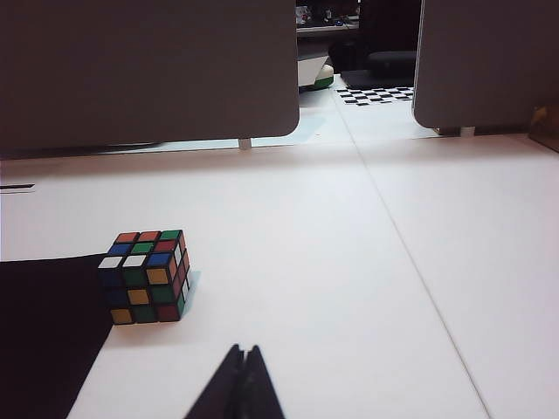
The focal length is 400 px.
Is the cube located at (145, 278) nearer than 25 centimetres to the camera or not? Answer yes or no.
no
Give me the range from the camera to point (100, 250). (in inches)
17.5 inches
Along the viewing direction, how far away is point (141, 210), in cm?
52.5 centimetres
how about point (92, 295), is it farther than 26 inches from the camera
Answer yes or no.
no
